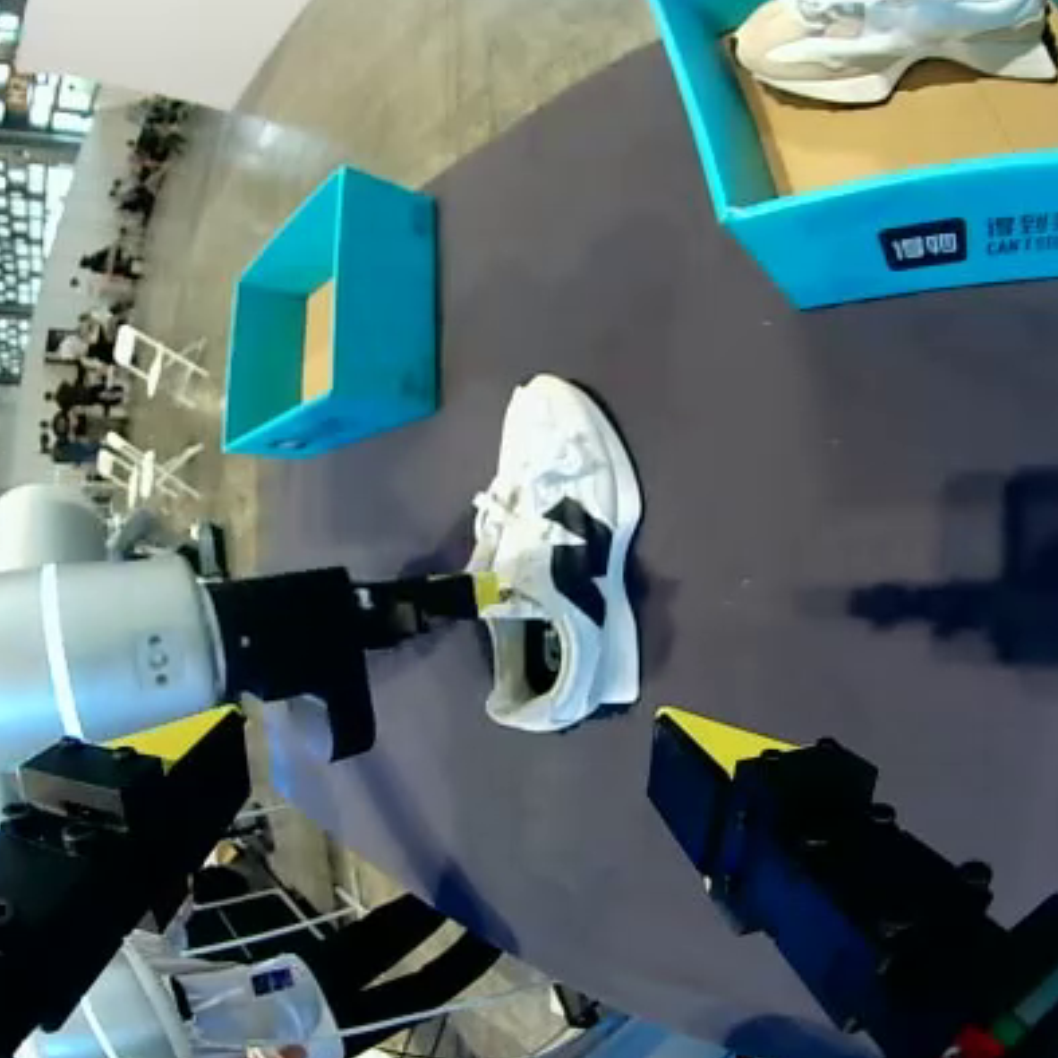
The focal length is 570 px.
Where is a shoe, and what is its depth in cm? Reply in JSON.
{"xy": [559, 508], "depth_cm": 42.2}
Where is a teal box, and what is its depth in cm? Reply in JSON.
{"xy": [363, 229], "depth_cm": 58.6}
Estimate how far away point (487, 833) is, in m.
0.560
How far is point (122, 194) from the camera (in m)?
5.634
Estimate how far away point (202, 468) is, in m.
4.070
